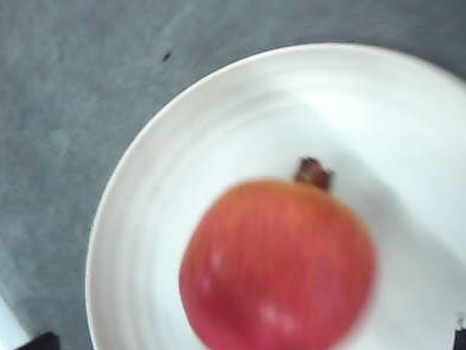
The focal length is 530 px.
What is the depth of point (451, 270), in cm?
23.0
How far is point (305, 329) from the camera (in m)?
0.181
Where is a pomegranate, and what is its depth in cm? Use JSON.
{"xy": [276, 273], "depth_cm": 17.8}
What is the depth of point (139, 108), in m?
0.279
